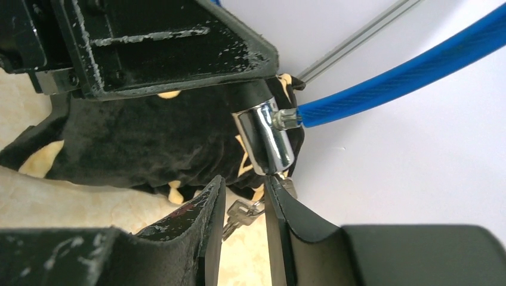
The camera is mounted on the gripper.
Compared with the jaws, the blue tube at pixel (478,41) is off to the right.
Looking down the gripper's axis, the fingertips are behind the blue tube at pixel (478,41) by 0.016 meters.
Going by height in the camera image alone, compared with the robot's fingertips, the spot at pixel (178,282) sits lower.
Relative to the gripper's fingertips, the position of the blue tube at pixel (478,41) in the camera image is higher.
